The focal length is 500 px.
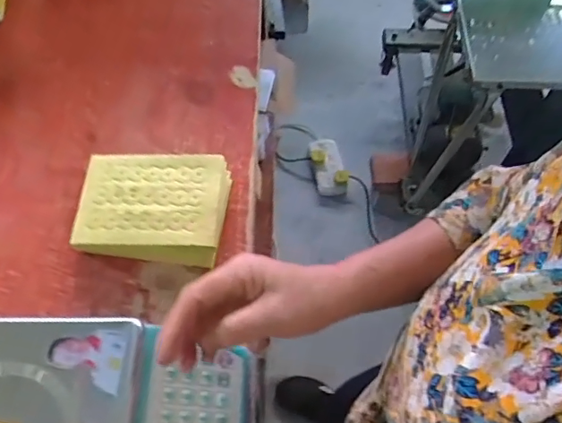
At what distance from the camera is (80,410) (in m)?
0.407

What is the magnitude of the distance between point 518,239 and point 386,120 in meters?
1.606

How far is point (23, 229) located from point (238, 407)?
34.2 cm

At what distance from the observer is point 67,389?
41.4 centimetres

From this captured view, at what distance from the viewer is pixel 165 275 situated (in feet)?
1.874

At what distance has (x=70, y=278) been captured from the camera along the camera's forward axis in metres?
0.568

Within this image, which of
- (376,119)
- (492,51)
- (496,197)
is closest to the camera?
(496,197)

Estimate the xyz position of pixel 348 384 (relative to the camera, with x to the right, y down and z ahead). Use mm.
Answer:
(163, 415, 1212)

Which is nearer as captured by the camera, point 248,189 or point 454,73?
point 248,189

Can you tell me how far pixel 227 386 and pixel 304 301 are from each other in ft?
0.517

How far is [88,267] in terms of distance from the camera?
0.574m

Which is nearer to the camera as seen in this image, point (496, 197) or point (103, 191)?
point (496, 197)

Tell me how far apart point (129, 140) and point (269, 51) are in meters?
0.601

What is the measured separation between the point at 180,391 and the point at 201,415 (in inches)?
1.15

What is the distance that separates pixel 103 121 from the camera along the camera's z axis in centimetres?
66.8

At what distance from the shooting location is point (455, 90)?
142.0 cm

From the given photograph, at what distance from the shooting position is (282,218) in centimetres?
156.6

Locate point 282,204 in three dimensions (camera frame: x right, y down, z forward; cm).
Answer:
(0.4, -2.1, 156.5)

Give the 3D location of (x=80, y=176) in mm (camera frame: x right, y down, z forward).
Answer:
(-254, -45, 638)

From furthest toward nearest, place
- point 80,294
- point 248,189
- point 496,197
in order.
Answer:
point 248,189 → point 80,294 → point 496,197

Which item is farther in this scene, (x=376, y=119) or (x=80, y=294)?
(x=376, y=119)

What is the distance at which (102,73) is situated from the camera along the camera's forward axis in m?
0.693

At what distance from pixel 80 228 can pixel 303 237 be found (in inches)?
42.13
